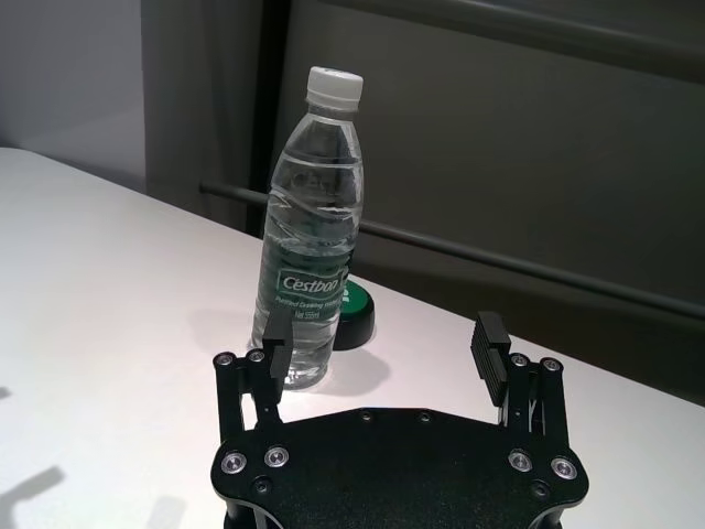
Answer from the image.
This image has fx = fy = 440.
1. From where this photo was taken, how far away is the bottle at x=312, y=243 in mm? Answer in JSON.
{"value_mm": 277}
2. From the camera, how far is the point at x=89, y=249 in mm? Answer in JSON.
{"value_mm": 453}
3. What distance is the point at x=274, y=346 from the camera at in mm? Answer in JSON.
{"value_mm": 151}
